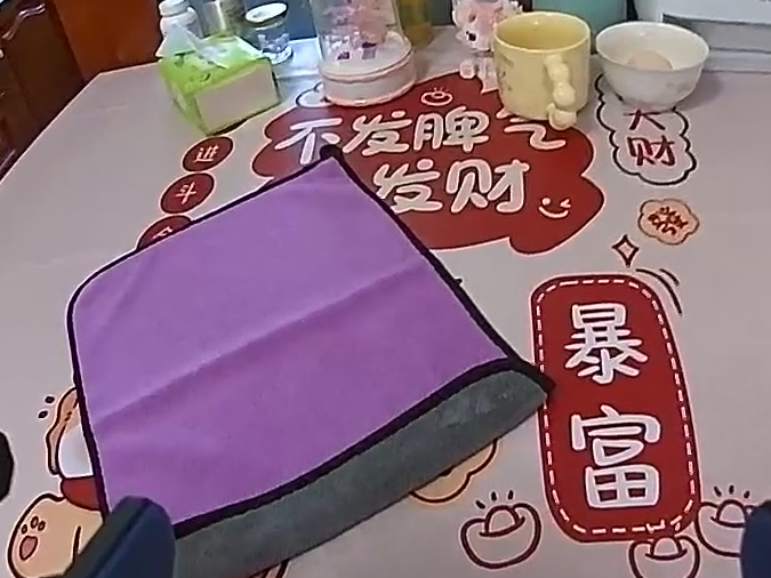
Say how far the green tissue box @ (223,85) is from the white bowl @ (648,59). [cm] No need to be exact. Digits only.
45
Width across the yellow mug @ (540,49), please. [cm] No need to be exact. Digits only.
9
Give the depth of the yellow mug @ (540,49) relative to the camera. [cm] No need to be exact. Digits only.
67
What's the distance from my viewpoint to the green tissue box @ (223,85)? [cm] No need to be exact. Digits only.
70
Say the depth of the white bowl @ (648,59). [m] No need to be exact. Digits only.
0.66
